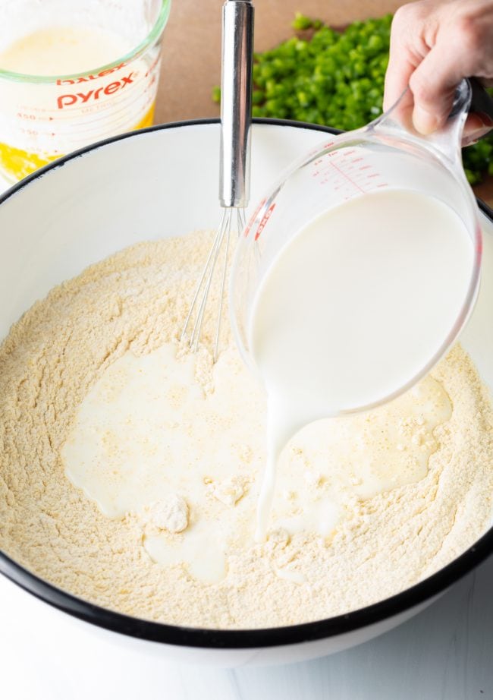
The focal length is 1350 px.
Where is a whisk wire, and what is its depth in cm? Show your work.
Pixel: (209, 277)
Endpoints: (193, 350), (232, 207)
Size in the image = sqrt((232 - 193)**2 + (350 - 207)**2) = 148 px
True size ~ 8.5 cm
Distance = focal length * true size / size in the image = 1350 * 8.5 / 148 = 77.5 cm
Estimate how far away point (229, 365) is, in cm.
75.4
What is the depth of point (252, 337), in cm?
68.2
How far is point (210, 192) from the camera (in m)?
0.814
